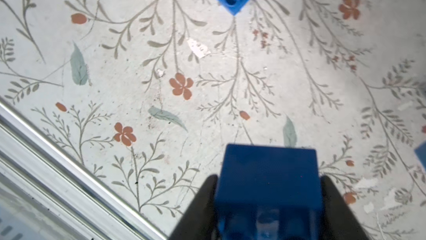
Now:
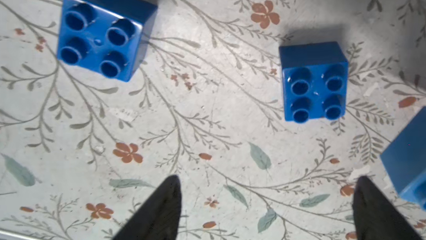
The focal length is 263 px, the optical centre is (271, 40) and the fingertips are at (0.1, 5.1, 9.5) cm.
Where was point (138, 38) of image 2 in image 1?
out of view
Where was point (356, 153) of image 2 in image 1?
[371, 162]
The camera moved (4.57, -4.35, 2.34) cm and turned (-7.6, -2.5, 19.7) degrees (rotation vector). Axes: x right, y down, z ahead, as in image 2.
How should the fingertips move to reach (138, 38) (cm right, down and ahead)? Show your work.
In image 1: out of view, so can't triangulate
Estimated depth ~ 11.3 cm
Right of the camera = (x - centre x) * depth / focal length = (138 - 271) * 11.3 / 263 = -5.7 cm
Down from the camera = (y - centre y) * depth / focal length = (38 - 40) * 11.3 / 263 = -0.1 cm
From the fingertips = (right, down, depth) - fingertips = (-5.7, -0.1, 11.3) - (0.1, 5.1, 9.5) = (-5.8, -5.2, 1.8) cm
Between the fingers? no
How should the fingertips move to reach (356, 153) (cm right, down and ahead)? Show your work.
In image 1: (371, 162)
Lens distortion: small
Corrected for the turn = (371, 162) rotated by (7.6, 2.5, -19.7) degrees = (409, 83)
Shift in y = 83 - 153 = -70 px
Pixels from centre = 83 - 40 = 43 px
Depth = (focal length * move down - pixels from centre * move ahead) / shift = (263 * (-4.35) - 43 * 2.34) / (-70) = (-1144.05 - 100.62) / (-70) = -1244.67 / (-70) = 17.8 cm
Right of the camera ~ 5.7 cm
Down from the camera ~ 7.1 cm
From the fingertips = (right, down, depth) - fingertips = (5.7, 7.1, 17.8) - (0.1, 5.1, 9.5) = (5.6, 2.0, 8.3) cm
Between the fingers? no
